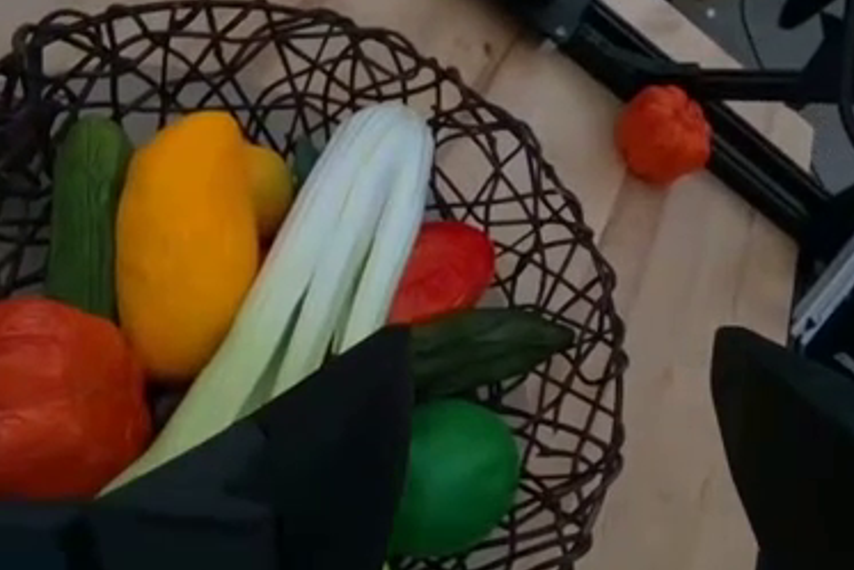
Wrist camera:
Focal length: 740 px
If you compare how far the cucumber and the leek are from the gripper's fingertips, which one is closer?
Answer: leek
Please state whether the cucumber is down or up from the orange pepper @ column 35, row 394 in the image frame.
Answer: up
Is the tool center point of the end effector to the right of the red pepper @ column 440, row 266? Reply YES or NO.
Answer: YES
